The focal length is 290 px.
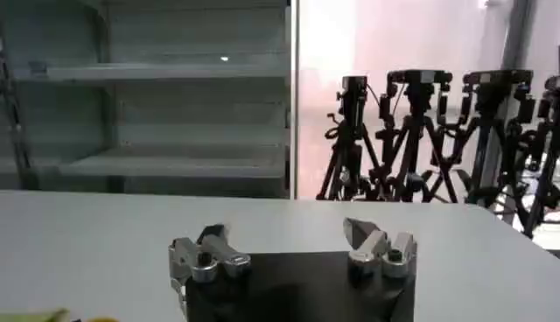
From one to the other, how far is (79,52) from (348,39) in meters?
1.218

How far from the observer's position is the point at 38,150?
1.065 m

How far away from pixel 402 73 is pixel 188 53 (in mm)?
962

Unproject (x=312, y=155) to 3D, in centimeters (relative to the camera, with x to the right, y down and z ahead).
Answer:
(14.7, -5.7, 145.4)

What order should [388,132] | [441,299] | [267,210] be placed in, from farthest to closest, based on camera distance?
[388,132] > [267,210] > [441,299]

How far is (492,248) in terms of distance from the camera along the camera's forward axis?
432 mm

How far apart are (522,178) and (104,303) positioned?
55.53 inches

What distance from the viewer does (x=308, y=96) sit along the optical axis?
140.5 cm

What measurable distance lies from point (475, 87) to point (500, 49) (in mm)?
457

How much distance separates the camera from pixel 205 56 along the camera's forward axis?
1.366m

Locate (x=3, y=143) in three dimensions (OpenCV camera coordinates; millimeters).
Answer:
(-1118, -91, 1147)

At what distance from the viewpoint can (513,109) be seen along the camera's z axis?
1.107 metres

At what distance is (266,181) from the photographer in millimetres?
1427

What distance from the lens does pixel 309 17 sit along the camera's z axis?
136.1 centimetres

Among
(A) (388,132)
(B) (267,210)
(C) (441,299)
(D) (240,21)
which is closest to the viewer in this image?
(C) (441,299)

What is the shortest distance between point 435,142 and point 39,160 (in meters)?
1.536

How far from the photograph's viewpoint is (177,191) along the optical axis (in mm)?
1459

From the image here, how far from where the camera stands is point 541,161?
1178 millimetres

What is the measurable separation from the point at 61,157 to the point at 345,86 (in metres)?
1.171

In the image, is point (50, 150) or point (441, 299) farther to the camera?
point (50, 150)

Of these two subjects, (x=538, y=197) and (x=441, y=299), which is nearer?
(x=441, y=299)

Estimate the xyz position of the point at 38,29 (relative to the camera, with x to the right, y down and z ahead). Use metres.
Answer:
(-0.903, -0.504, 1.056)

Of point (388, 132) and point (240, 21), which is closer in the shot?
point (388, 132)
